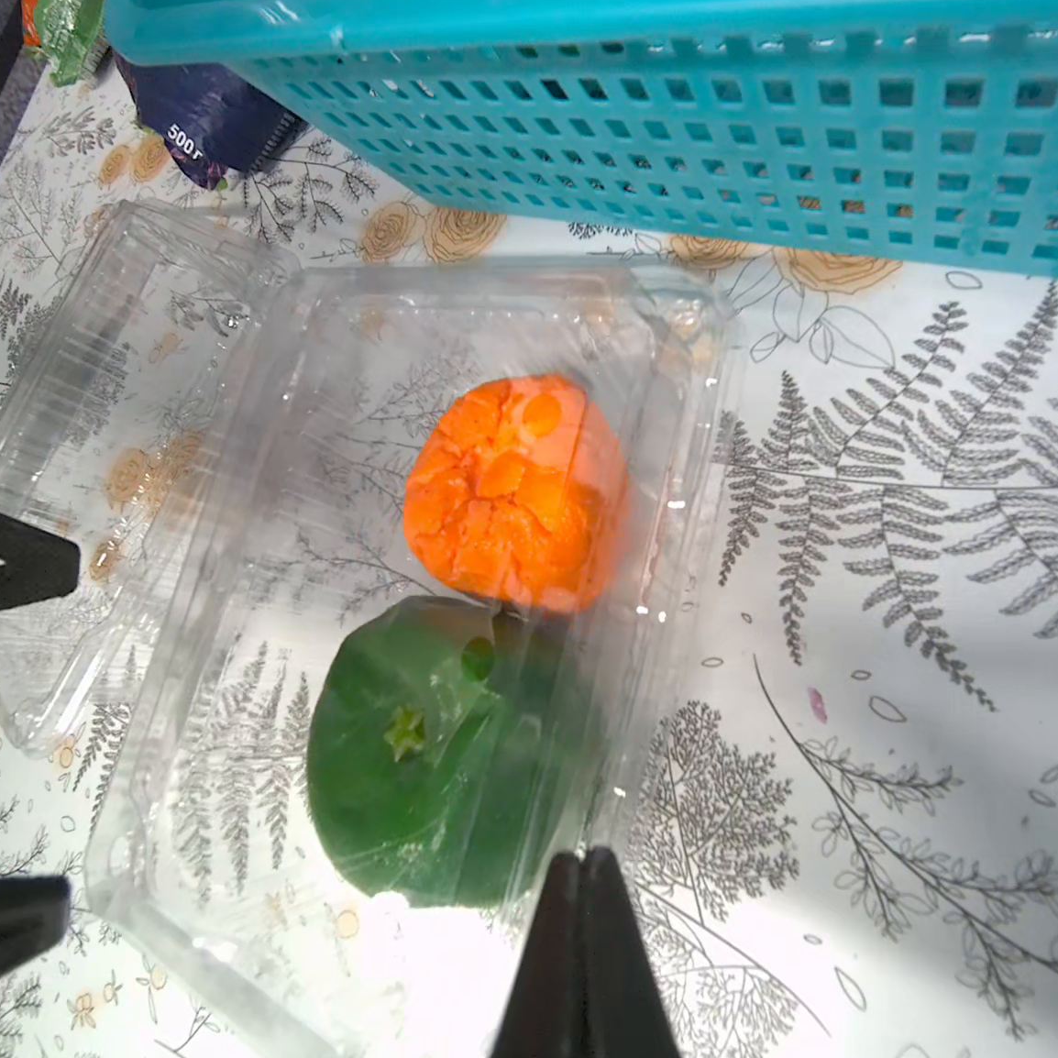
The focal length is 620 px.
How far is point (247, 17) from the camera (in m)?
0.148
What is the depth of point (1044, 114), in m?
0.103
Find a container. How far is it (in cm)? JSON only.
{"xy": [360, 982], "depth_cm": 19.1}
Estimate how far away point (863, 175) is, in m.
0.137
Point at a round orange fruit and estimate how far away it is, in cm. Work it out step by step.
Pixel: (513, 509)
Edges: (498, 599), (536, 376)
Apparent span = √((536 - 498)² + (599 - 376)²) = 226 px
Physical span ≈ 5.8 cm
Distance from the camera = focal length × physical span / apparent span = 620 × 5.8 / 226 = 15.9 cm
